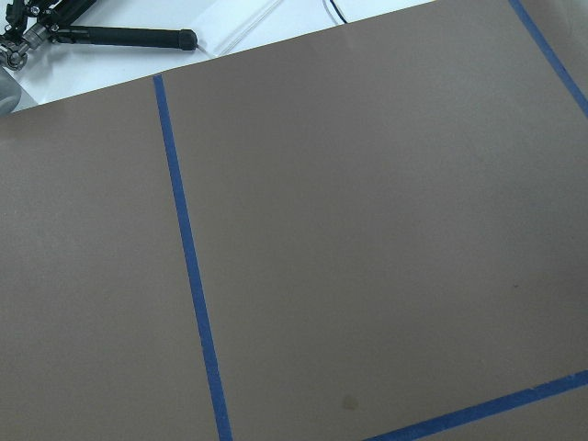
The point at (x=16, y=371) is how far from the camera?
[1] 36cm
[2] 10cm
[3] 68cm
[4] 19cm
[1]

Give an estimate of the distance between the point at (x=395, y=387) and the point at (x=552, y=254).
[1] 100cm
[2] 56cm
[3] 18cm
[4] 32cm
[3]

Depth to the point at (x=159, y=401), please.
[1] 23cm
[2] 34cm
[2]

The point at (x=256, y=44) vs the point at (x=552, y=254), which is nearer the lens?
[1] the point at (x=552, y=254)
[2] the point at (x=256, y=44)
[1]

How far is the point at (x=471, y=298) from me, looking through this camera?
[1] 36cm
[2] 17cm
[1]

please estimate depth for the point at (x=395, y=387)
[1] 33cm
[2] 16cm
[1]

